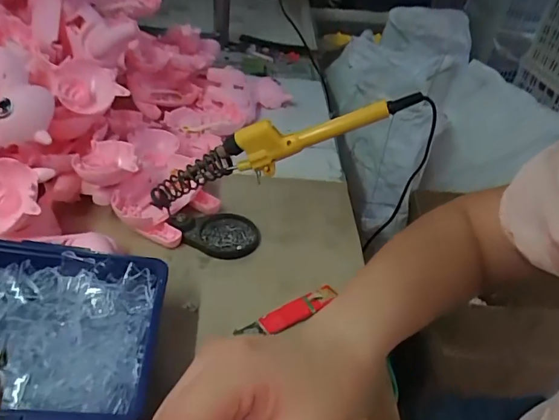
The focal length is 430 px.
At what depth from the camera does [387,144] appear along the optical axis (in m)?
0.818

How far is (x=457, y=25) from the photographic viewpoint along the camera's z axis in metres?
1.209

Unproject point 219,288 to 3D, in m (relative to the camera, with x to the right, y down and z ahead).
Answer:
(-0.062, 0.081, 0.440)

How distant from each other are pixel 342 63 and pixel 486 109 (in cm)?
35.8

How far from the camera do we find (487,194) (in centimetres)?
36.5

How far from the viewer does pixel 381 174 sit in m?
0.859

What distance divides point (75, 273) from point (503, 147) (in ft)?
3.229

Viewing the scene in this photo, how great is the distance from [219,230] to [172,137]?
0.478ft

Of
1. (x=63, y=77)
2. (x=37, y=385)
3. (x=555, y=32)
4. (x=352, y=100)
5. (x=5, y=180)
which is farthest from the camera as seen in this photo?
(x=555, y=32)

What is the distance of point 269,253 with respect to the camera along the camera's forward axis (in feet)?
1.511

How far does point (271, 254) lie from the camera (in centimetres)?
46.1

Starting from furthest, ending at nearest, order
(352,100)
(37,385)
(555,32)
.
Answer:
1. (555,32)
2. (352,100)
3. (37,385)

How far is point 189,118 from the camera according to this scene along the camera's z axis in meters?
0.638

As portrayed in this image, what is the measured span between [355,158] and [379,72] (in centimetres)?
30.5

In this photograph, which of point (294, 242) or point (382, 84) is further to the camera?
point (382, 84)

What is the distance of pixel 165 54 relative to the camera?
1.990ft

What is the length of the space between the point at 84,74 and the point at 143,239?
19.4cm

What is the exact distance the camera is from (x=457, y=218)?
0.356m

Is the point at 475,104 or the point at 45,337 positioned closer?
the point at 45,337

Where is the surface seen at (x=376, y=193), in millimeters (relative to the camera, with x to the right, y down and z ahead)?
(201, -34, 883)

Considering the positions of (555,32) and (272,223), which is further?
(555,32)

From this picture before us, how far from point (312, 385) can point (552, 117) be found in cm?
109.2

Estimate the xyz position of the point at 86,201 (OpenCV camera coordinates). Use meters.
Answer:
(-0.218, -0.010, 0.483)
